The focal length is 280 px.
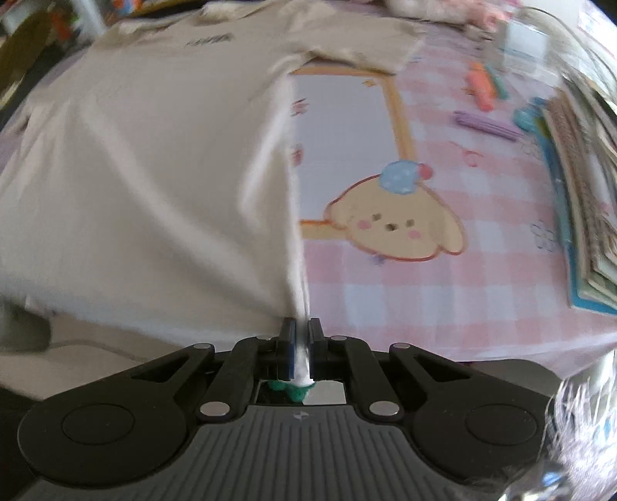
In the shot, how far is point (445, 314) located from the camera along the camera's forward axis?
17.0 cm

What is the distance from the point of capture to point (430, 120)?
0.771 feet

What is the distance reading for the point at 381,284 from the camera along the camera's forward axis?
0.180 metres

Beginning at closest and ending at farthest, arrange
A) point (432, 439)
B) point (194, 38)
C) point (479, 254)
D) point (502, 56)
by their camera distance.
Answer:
point (432, 439) < point (479, 254) < point (502, 56) < point (194, 38)

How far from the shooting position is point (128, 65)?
0.328 meters

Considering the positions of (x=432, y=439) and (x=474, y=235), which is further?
(x=474, y=235)

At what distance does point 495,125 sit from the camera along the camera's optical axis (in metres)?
0.228

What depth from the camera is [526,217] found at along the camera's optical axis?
0.192 metres

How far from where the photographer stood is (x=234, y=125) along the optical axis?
0.236m

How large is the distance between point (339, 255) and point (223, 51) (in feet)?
1.065

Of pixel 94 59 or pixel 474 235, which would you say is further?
pixel 94 59

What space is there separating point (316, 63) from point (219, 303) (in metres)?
0.282

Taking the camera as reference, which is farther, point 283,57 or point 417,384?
point 283,57

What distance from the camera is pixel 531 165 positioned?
21.2cm

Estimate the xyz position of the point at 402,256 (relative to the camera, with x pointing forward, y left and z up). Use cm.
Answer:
(18.6, -7.0, 0.0)

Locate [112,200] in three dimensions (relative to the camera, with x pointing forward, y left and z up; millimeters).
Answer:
(212, 163, 49)

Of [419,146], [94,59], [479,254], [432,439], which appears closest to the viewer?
[432,439]

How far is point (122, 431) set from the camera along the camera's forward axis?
0.140 ft

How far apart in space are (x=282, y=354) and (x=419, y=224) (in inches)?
5.75

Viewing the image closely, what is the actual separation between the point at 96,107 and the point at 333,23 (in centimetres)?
36.6

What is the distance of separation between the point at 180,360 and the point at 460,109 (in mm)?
324

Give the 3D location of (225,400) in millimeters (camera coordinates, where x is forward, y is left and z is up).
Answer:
(59, 17, -33)

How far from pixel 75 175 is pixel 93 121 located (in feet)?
0.327
